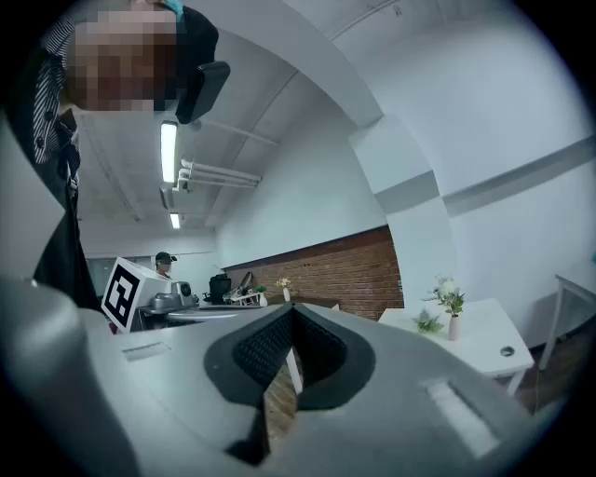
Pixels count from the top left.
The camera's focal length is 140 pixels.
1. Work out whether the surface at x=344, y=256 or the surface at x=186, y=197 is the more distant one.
The surface at x=186, y=197.
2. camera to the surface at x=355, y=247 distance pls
About 4.2ft.
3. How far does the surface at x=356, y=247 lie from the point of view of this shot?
About 4.2ft.
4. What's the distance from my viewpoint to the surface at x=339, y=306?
About 4.7ft.
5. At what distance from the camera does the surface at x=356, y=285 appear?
About 4.2ft.
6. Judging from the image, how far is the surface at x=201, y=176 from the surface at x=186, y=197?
About 4.1ft.
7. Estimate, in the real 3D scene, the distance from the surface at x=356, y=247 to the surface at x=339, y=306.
About 2.3ft.
